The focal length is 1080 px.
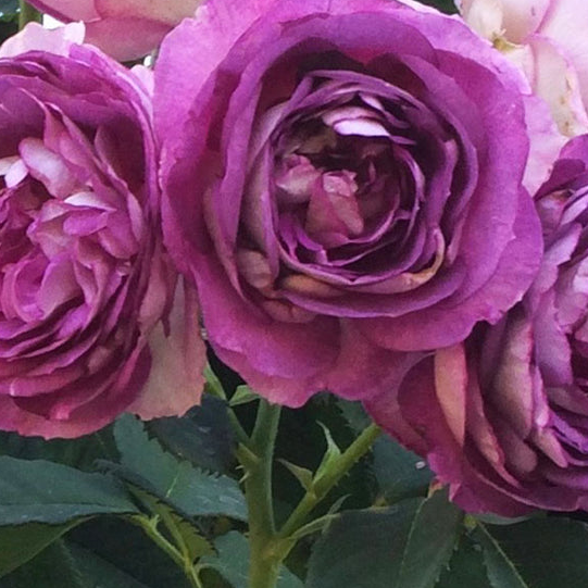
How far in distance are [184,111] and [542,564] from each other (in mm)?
170

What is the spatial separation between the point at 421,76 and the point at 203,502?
1.10 feet

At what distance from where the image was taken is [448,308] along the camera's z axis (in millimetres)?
252

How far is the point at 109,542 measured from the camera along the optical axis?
0.59 m

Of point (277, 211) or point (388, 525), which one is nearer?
point (277, 211)

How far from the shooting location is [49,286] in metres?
0.26

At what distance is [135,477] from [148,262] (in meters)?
0.21

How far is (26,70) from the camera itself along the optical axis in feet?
0.90

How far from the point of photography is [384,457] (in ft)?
1.40

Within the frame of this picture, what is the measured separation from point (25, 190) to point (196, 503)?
292 mm

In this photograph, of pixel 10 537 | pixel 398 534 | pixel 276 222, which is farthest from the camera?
pixel 10 537

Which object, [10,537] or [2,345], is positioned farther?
[10,537]

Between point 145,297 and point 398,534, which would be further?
point 398,534

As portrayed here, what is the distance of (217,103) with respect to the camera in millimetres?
251

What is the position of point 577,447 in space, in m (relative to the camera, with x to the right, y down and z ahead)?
(0.07, 0.04, 0.26)

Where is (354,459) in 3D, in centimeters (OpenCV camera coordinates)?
(2, 5, 35)

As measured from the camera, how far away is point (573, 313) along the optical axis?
26cm

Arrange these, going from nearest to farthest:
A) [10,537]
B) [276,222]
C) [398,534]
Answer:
[276,222]
[398,534]
[10,537]

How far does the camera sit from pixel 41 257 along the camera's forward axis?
27 cm

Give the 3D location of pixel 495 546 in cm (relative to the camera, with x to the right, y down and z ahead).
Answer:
(6, 8, 33)

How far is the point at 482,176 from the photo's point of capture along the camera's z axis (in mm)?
250

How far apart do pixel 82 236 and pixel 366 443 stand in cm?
12

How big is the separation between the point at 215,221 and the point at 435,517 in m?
0.12
